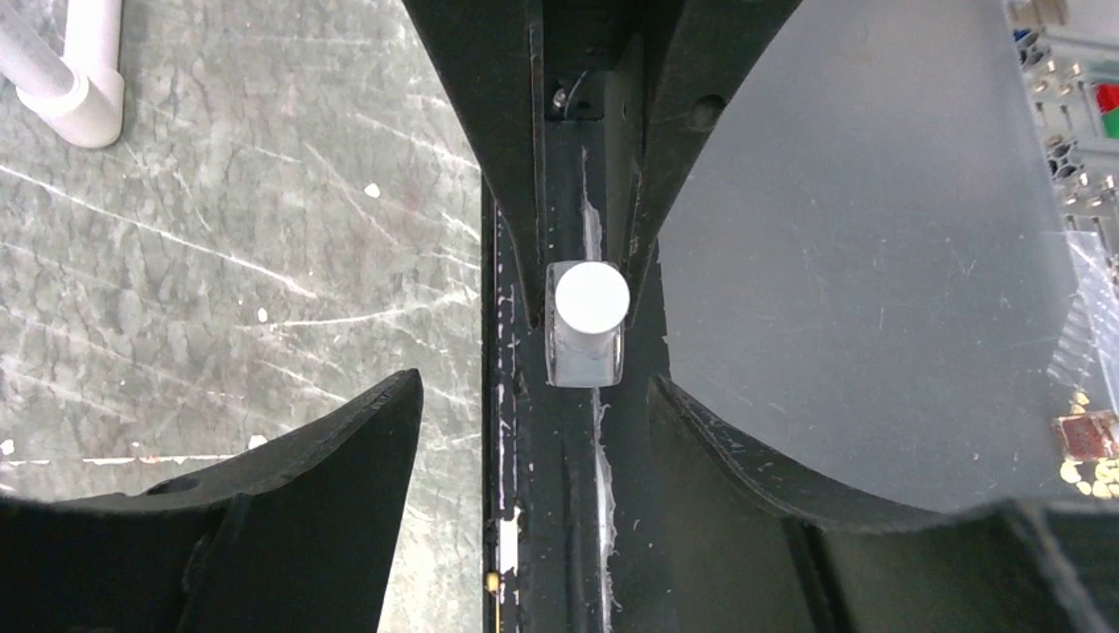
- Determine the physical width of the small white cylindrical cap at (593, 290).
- 1.5 cm
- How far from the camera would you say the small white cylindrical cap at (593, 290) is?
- 11.8 cm
